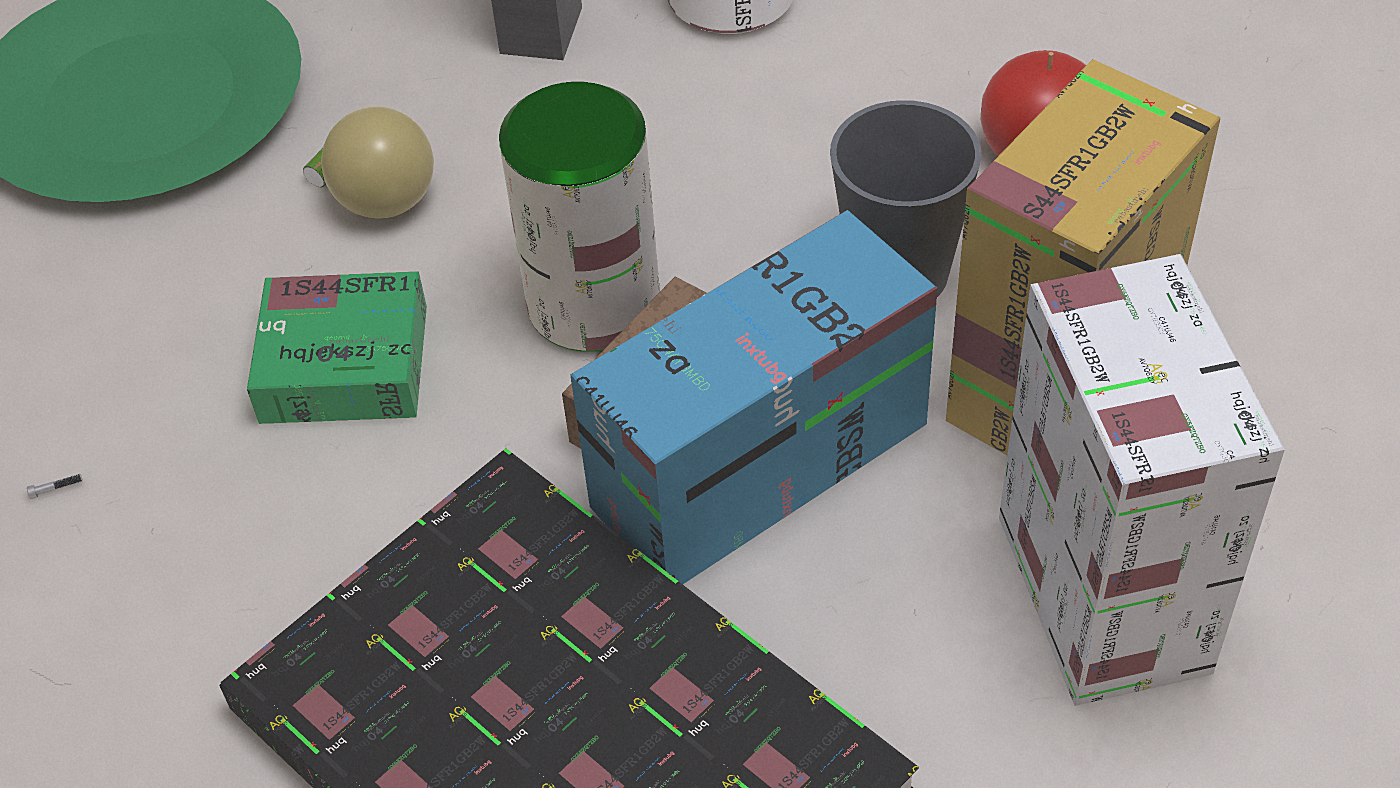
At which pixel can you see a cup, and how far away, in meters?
(908,169), 0.951 meters

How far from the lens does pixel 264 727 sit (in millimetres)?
800

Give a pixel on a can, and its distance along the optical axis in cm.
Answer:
(581,211), 86.6 cm

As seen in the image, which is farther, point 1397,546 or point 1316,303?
point 1316,303

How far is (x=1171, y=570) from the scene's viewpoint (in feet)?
2.443

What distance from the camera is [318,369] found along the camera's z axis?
2.986 ft

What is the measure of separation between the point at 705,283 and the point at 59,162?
35.4cm

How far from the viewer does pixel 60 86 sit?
1077mm

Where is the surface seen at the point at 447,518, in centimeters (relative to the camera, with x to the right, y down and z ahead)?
(-11.2, 5.5, 86.2)

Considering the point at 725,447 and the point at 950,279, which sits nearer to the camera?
the point at 725,447

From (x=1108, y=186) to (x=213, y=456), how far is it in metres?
0.430

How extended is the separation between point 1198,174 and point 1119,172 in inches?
2.06

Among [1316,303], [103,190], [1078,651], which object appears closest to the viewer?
[1078,651]

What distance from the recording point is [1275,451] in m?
0.697

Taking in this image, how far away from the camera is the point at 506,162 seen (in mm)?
865

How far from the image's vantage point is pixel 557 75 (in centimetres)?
107.2

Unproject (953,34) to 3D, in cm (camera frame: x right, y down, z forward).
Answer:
(14.1, -19.9, 108.0)

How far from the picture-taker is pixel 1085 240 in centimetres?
76.8

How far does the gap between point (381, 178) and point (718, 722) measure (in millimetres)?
342
